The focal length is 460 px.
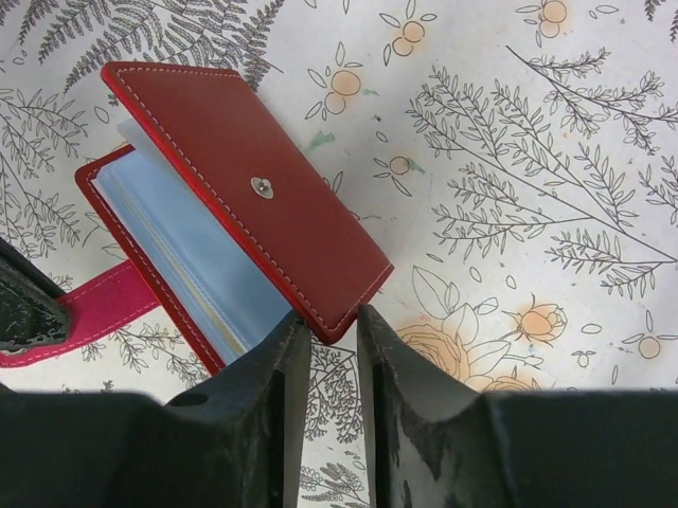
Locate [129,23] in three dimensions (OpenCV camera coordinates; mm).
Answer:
(-94, -103, 204)

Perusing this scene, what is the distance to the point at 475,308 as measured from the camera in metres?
0.197

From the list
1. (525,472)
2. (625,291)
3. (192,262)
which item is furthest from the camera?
(625,291)

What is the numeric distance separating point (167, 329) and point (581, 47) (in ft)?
0.713

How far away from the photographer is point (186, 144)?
13.3cm

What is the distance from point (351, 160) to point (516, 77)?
0.079 meters

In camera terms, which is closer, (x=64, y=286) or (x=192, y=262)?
(x=192, y=262)

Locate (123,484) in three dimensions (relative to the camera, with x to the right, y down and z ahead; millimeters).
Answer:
(-14, 15, 30)

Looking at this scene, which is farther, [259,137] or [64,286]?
[64,286]

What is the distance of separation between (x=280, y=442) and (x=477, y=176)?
15.4 cm

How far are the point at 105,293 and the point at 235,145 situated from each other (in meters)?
0.072

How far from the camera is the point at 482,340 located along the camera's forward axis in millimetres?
197

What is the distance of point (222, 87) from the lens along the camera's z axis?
0.171m

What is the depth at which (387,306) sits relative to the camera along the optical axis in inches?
7.81

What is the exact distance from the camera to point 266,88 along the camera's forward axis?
0.660 feet

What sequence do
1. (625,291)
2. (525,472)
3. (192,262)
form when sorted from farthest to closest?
(625,291), (192,262), (525,472)

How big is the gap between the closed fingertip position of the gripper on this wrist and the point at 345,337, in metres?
0.052

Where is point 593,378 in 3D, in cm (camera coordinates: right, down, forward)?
(10.9, 5.3, 19.5)

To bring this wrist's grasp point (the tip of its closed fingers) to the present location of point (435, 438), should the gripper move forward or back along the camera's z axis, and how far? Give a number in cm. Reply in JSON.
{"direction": "back", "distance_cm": 10.4}

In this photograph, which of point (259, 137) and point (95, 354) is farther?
point (95, 354)

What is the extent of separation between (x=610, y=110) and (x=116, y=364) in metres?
0.243

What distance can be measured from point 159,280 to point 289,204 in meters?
0.056

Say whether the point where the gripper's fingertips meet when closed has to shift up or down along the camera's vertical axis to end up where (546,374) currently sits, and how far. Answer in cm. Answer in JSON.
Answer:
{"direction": "down", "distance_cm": 3.2}

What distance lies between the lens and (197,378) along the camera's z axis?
0.201 meters

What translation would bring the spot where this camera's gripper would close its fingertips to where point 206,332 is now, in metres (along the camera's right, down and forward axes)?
(-0.046, 0.008, 0.015)

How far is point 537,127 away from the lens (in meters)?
0.197

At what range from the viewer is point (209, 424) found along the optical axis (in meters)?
0.041
